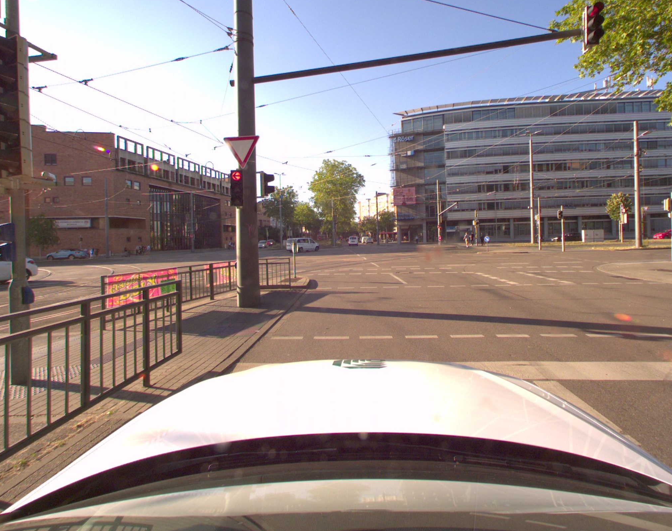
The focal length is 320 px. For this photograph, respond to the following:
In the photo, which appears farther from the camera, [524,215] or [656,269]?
[524,215]

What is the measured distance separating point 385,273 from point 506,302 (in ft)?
22.3

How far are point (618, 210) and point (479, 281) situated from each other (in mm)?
40692

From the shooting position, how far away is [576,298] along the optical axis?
7651 mm

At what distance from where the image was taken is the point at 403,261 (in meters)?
19.9

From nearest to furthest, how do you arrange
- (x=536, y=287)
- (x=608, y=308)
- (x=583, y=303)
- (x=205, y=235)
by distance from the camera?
(x=608, y=308) → (x=583, y=303) → (x=536, y=287) → (x=205, y=235)

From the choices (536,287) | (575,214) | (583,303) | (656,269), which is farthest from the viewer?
(575,214)

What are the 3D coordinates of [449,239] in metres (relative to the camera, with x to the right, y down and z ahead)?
(22.01, -4.94, 60.76)

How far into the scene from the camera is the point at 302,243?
1654 inches

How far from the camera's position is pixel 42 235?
48.5 metres

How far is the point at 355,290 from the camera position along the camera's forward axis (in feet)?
32.0

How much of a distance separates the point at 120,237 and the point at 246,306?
59902 mm

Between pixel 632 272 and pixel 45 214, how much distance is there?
2833 inches

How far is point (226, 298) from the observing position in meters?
8.89

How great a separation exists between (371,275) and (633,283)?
8589 millimetres

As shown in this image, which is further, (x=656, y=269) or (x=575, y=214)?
(x=575, y=214)

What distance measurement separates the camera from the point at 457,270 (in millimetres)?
14263

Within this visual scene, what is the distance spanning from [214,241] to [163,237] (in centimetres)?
1490

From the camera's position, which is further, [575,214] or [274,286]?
[575,214]

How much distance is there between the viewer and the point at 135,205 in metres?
59.5

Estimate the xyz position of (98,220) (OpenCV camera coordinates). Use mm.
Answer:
(-38651, -7457, 55085)

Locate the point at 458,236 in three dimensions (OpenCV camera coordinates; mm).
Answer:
(23501, -5544, 60190)

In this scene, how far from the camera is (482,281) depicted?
11.0 metres
